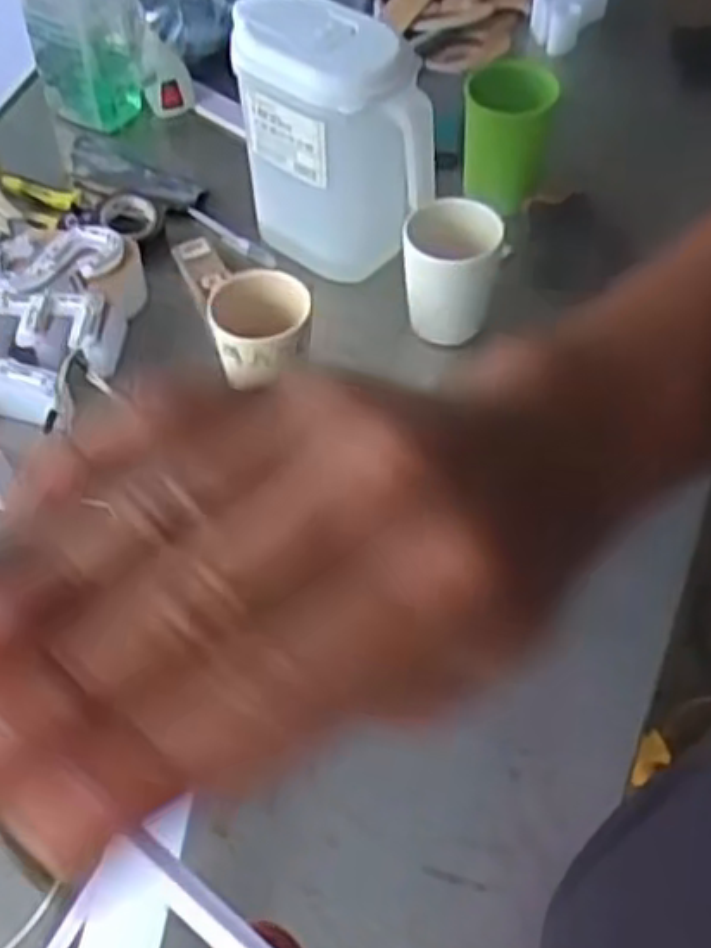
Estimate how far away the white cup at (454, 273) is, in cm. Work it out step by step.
Edges: (454, 197), (454, 349)
Real span ≈ 11.6 cm
Span in the image = 349 - 197 = 152 px
Focal length ≈ 1100 px
Distance from the camera = focal length × real span / span in the image = 1100 × 11.6 / 152 = 83.9 cm
